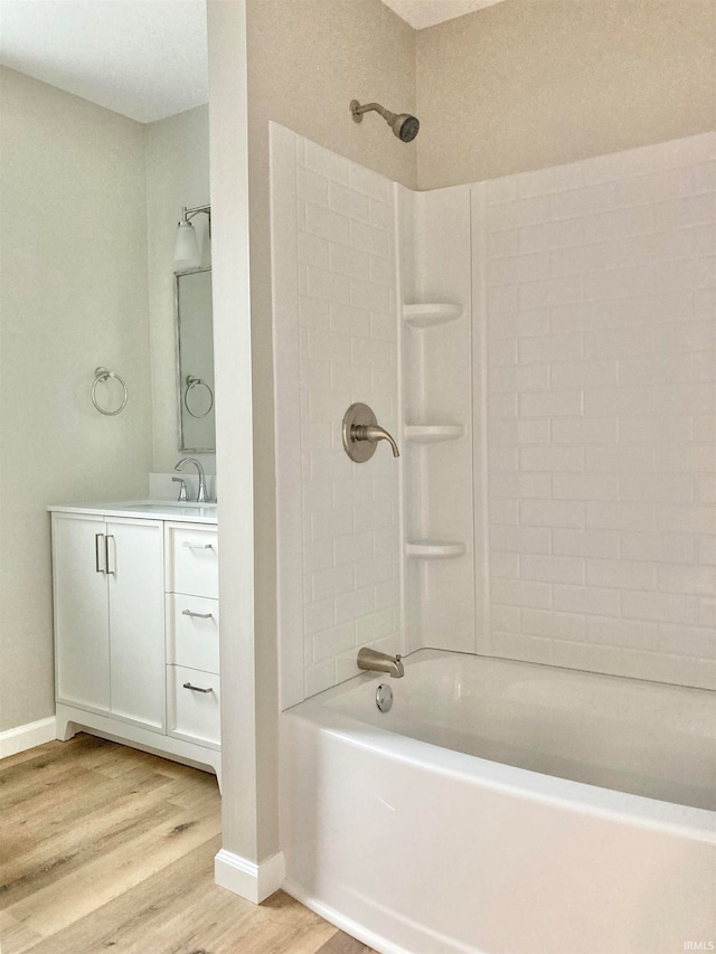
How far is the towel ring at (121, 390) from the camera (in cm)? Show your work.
Edges: (107, 368), (107, 417)
Actual span ≈ 21.8 cm
Apparent span = 417 - 368 = 49 px
Focal length ≈ 780 px
Depth = focal length × actual span / apparent span = 780 × 21.8 / 49 = 347.0 cm
